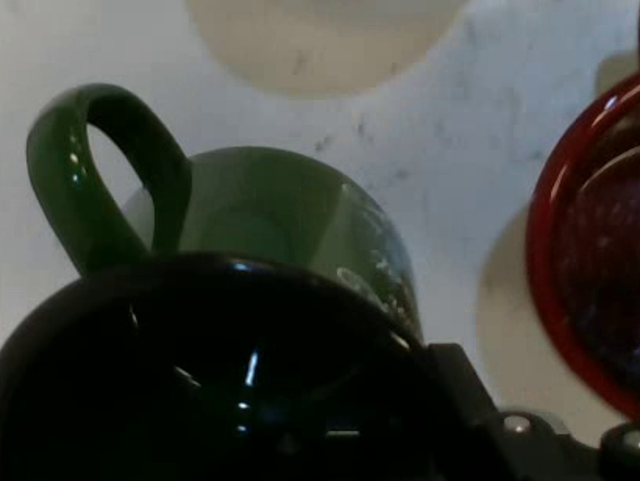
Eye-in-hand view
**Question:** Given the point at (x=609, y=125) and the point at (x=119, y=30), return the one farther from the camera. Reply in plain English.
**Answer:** I think the point at (x=119, y=30).

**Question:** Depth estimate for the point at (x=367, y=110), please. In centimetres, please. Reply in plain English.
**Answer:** 34.3 centimeters, roughly.

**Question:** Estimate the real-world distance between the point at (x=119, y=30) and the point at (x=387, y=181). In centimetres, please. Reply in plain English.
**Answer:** They're about 12.3 centimeters apart.

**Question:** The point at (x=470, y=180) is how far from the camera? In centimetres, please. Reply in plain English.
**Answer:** Close to 33.4 centimeters.

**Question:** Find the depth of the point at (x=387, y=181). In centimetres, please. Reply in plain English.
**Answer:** I'd say 34.0 centimeters.

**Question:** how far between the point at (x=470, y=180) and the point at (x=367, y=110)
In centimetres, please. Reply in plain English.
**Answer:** It's about 4.5 centimeters.

